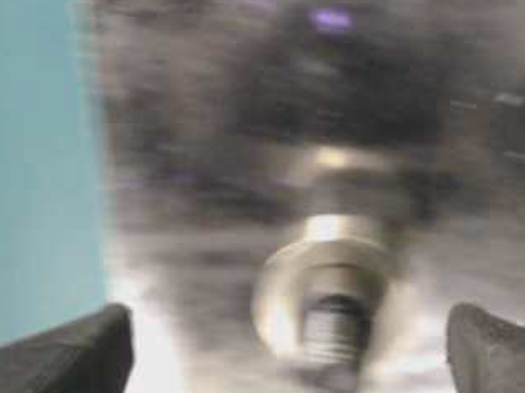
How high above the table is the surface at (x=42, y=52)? Measured up from the table, the surface at (x=42, y=52) is at 0.0 centimetres.
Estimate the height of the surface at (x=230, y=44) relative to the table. Measured up from the table, the surface at (x=230, y=44) is at 2.2 centimetres.
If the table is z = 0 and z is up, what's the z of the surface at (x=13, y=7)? Relative to the table, the height of the surface at (x=13, y=7) is 0.0 centimetres.
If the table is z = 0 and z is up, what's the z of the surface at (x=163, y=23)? The surface at (x=163, y=23) is 2.2 centimetres above the table.
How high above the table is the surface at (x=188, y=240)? Measured up from the table, the surface at (x=188, y=240) is at 2.3 centimetres.
